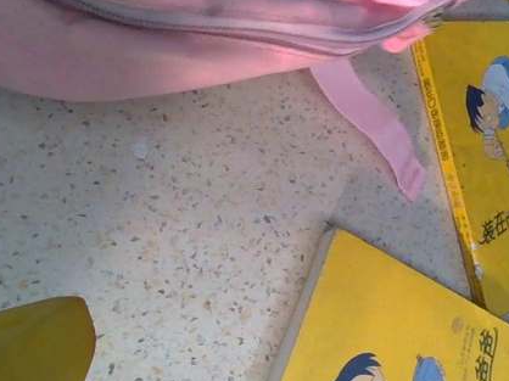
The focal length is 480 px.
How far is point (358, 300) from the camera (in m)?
0.26
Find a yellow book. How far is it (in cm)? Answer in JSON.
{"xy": [415, 370], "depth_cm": 26.9}
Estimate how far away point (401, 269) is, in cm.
27.3
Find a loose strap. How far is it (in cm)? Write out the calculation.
Pixel: (375, 123)
Endpoints: (362, 133), (392, 109)
Size in the image = √((392 - 362)² + (133 - 109)²) = 38 px
Actual size ≈ 2.5 cm
Depth = focal length × actual size / size in the image = 480 × 2.5 / 38 = 31.6 cm
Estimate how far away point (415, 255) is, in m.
0.30
